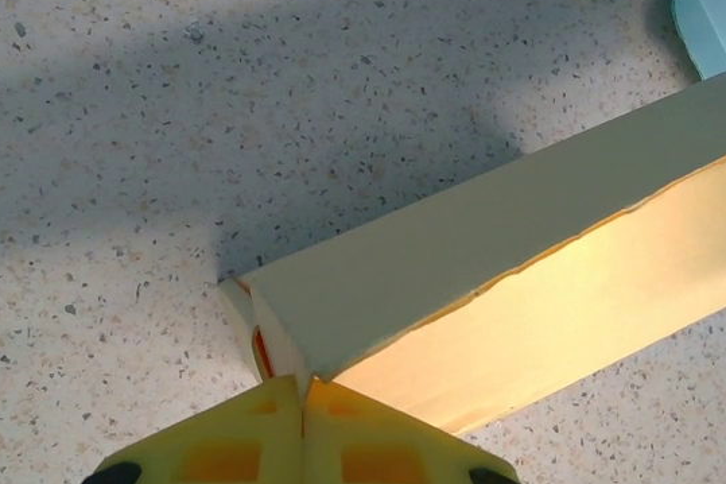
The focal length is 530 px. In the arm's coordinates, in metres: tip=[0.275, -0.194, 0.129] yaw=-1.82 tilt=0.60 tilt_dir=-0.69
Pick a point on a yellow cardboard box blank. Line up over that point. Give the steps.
Yellow cardboard box blank: pixel (493, 291)
Spot straight below the gripper: (222, 322)
Offset right in the image ≈ 0.037 m
Offset up in the image ≈ 0.021 m
Image right, in the arm's axes = (cos(yaw), sin(yaw)) = (cos(-1.82), sin(-1.82)) = (-0.247, -0.969)
Image up, in the arm's axes = (-sin(yaw), cos(yaw)) = (0.969, -0.247)
Move = offset right * image right + offset up * image up = 0.037 * (-0.247, -0.969) + 0.021 * (0.969, -0.247) = (0.011, -0.041) m
Goal = tip + move = (0.275, -0.194) + (0.011, -0.041) = (0.286, -0.235) m
Distance to move = sqrt(0.011^2 + (-0.041)^2) = 0.042 m
Already lined up (within 0.02 m)? 0.042 >= 0.02, so no
